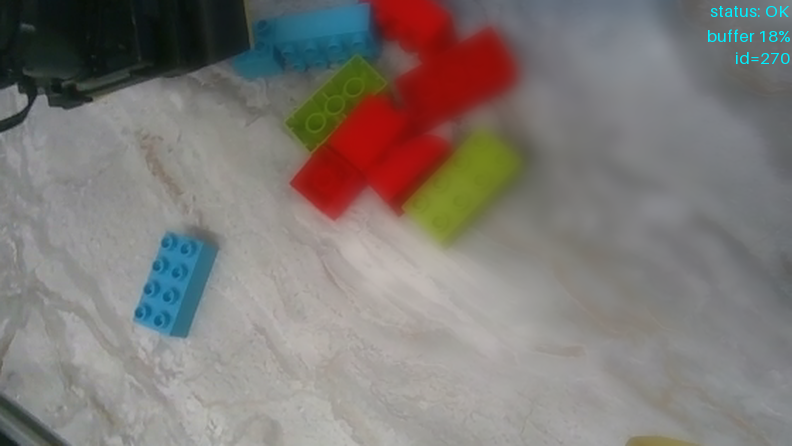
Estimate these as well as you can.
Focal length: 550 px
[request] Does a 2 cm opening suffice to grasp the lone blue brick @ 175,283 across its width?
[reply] No
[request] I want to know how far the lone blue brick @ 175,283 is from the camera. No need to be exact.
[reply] 35 cm
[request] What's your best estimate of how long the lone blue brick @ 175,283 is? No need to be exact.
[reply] 6 cm
